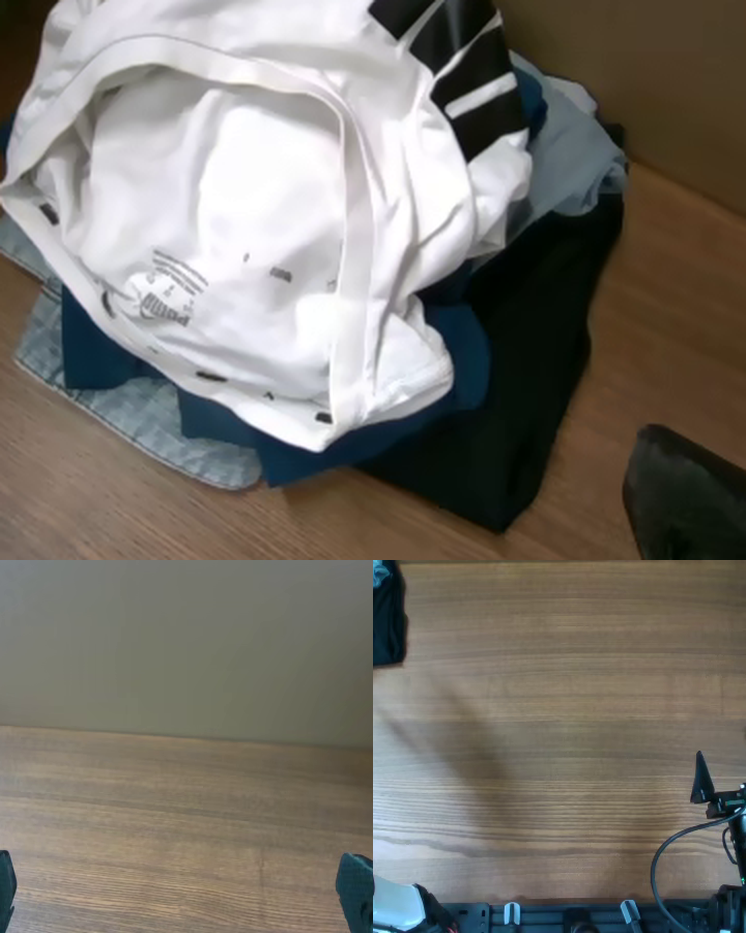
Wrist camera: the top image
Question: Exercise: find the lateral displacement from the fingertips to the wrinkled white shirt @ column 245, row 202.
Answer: 2.5 cm to the left.

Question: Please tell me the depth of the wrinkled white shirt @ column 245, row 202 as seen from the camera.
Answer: 27.2 cm.

